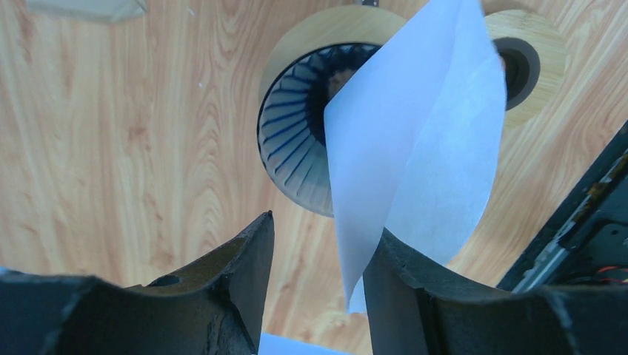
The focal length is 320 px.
Q1. Is the spot at pixel (431, 177) nearer the camera than the spot at pixel (543, 185), or is it the reverse?
A1. The spot at pixel (431, 177) is nearer.

Q2. I'd like the distance from the camera to the spot at pixel (108, 328).
A2. The camera is 3.6 centimetres from the spot at pixel (108, 328).

Q3. depth of the spot at pixel (480, 273)
A3. It's 39.9 centimetres away.

Q4. Check if the spot at pixel (477, 145) is closer to camera than the spot at pixel (301, 46). (Y/N)
A4. Y

Q5. Estimate the camera's range to the spot at pixel (492, 241).
A5. The depth is 37.4 centimetres.

